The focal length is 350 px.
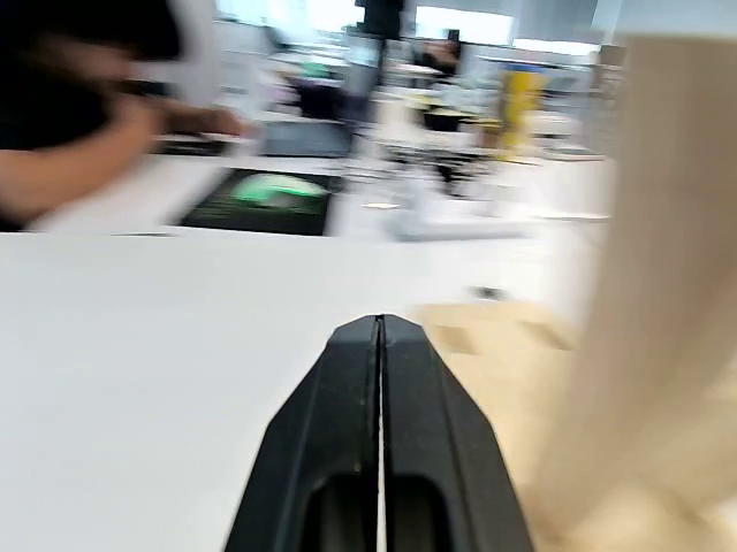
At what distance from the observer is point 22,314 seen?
33.2 centimetres

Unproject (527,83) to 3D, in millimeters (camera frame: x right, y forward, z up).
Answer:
(352, 809, 507)

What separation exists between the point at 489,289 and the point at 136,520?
14.93 inches

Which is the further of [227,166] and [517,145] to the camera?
[517,145]

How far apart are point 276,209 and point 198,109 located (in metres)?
0.446

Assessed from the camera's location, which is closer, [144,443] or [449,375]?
[449,375]

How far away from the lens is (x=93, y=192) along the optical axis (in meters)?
0.573

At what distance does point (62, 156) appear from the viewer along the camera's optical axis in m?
0.550

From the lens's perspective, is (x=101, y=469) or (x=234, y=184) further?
(x=234, y=184)

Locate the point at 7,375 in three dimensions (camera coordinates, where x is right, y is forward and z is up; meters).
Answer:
(-0.295, 0.275, -0.059)

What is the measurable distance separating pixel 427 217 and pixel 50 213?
571 millimetres

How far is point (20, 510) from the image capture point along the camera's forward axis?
0.658 feet

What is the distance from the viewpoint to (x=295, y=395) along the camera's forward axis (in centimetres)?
6.6

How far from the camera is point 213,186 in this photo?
2.089 feet

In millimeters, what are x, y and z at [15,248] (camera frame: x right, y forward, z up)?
(-440, 421, 65)

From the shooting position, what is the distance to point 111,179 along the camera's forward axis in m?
0.594

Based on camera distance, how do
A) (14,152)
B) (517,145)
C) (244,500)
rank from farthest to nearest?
(517,145) > (14,152) > (244,500)

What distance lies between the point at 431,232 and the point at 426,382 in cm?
47.3

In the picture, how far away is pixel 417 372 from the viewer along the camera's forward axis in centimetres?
6.7

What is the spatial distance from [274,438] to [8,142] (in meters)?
0.742

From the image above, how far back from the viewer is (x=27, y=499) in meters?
0.205

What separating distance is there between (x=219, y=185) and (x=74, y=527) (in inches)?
22.65

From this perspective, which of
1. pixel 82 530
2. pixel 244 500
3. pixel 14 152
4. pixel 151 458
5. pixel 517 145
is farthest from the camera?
pixel 517 145
